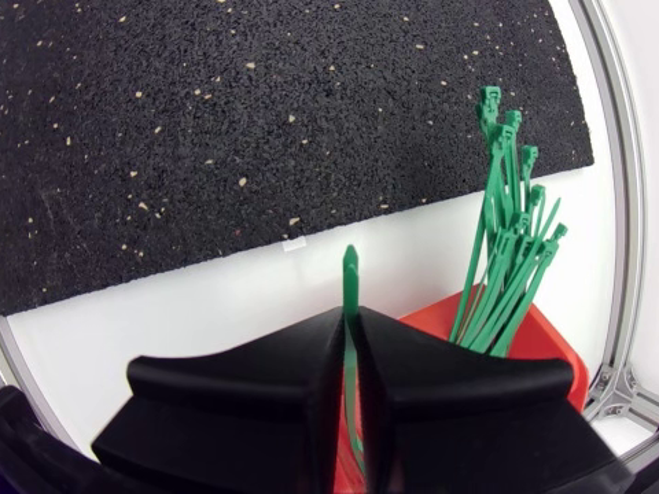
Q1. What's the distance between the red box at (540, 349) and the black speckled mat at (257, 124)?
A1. 21.4 cm

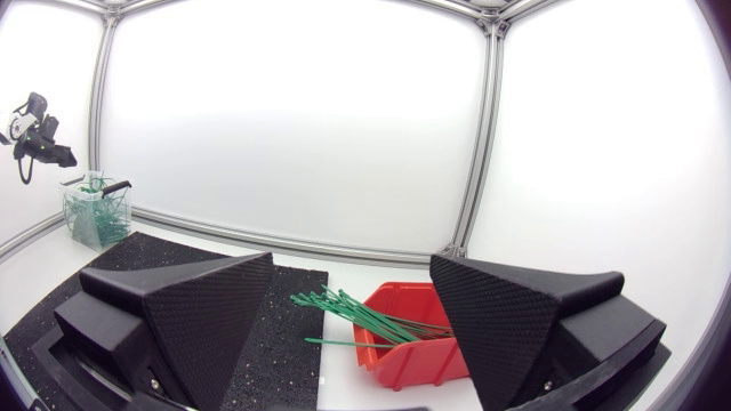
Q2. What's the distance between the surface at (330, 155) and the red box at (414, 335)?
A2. 47.6 cm

